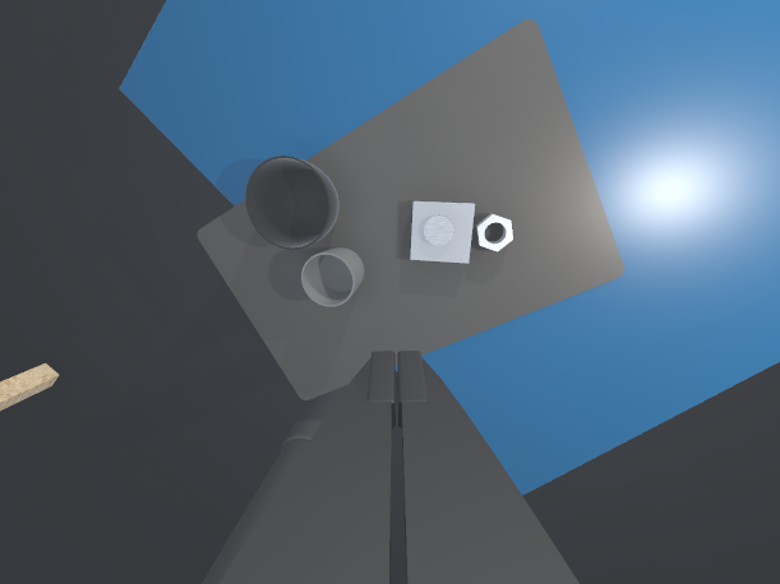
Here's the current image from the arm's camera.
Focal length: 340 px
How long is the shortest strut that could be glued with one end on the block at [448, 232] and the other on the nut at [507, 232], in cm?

0.5cm

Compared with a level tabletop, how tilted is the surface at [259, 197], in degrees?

84°

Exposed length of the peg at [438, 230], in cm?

0.7cm

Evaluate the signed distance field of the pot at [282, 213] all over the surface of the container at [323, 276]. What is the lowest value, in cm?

1.2cm

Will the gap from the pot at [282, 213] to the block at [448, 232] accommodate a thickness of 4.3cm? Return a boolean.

true

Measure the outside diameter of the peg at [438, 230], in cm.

3.5cm

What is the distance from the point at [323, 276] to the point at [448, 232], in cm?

17.9cm

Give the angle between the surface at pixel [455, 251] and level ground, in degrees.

0°

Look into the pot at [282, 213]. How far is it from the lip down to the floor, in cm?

5.4cm

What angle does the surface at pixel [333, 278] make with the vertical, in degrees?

89°

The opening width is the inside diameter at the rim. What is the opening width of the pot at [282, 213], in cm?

9.9cm

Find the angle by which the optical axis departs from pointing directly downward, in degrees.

19°

